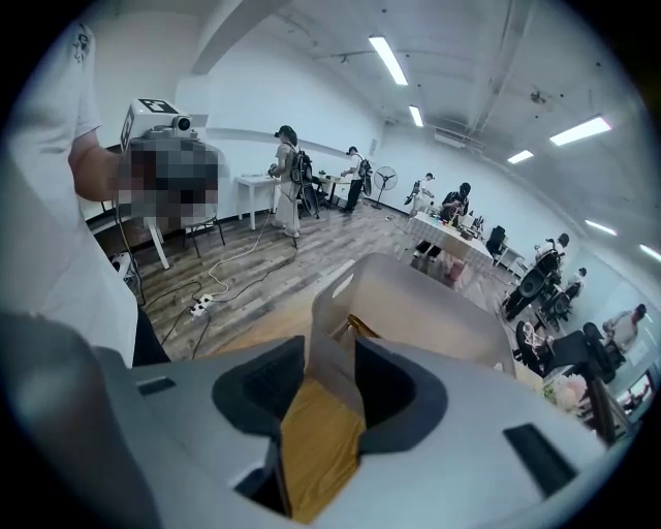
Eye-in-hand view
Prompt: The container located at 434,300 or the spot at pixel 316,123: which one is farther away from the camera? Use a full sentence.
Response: Comparing the spot at pixel 316,123 and the container located at 434,300, the more distant object is the spot at pixel 316,123.

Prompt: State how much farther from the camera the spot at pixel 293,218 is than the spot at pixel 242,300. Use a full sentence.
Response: Along the optical axis, the spot at pixel 293,218 is offset behind the spot at pixel 242,300 by 0.84 meters.

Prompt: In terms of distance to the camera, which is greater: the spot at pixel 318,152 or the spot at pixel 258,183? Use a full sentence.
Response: When the spot at pixel 318,152 and the spot at pixel 258,183 are compared by camera distance, the farther is the spot at pixel 318,152.

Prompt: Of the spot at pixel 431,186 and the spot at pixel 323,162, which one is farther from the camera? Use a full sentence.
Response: Between the spot at pixel 323,162 and the spot at pixel 431,186, the greater distance from the camera belongs to the spot at pixel 431,186.

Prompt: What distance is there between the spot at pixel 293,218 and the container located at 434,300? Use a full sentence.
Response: The straight-line distance between the spot at pixel 293,218 and the container located at 434,300 is 2.08 meters.

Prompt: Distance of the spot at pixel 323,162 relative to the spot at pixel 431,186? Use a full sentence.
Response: distance from the spot at pixel 431,186 to the spot at pixel 323,162 is roughly 3.49 meters

